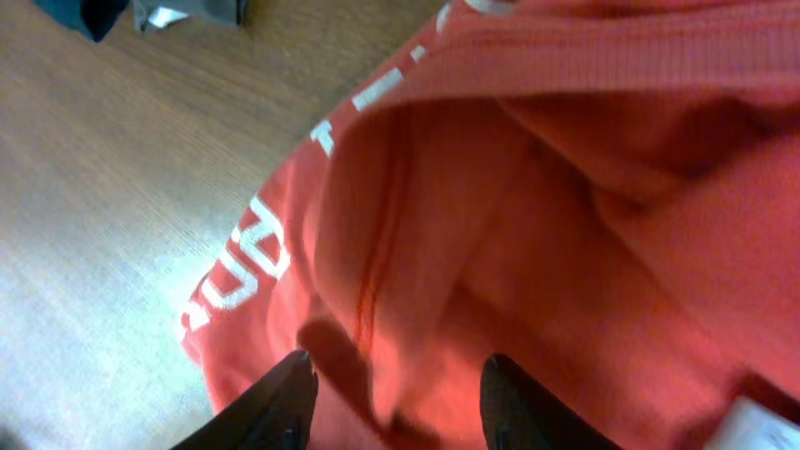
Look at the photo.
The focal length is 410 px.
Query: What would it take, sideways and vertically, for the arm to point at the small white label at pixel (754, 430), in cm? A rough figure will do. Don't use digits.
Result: eight centimetres to the right, then zero centimetres down
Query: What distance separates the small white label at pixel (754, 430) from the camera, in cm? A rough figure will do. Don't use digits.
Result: nine centimetres
